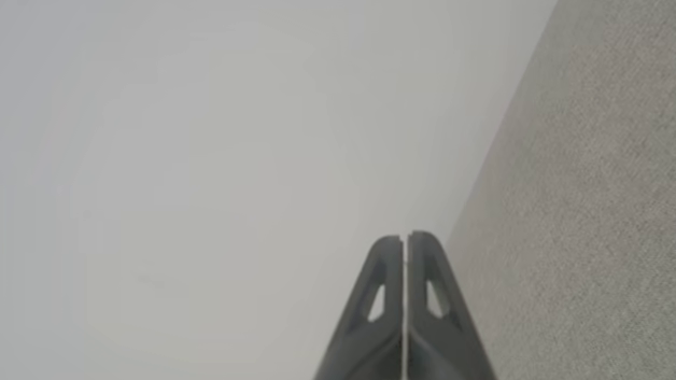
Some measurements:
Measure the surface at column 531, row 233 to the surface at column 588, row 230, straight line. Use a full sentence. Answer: The actual distance between the surface at column 531, row 233 and the surface at column 588, row 230 is close to 2.3 inches.
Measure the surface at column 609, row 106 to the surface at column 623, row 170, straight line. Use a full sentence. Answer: The actual distance between the surface at column 609, row 106 and the surface at column 623, row 170 is close to 1.6 inches.
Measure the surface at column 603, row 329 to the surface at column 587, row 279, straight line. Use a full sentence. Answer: The actual distance between the surface at column 603, row 329 and the surface at column 587, row 279 is close to 1.0 inches.
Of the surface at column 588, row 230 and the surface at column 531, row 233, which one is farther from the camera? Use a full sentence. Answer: Measured from the camera, the farther of the surface at column 531, row 233 and the surface at column 588, row 230 is the surface at column 531, row 233.
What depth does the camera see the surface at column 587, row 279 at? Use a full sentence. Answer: In this image, the depth of the surface at column 587, row 279 is roughly 9.3 inches.
